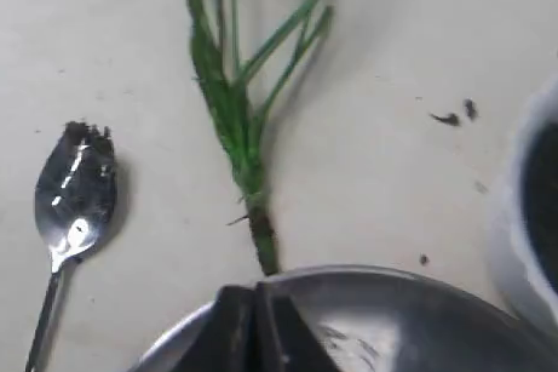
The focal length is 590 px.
The white pot located at (531, 255) lies to the gripper's right.
The remaining forward travel before the fingers are even with the white pot located at (531, 255) is 9 cm.
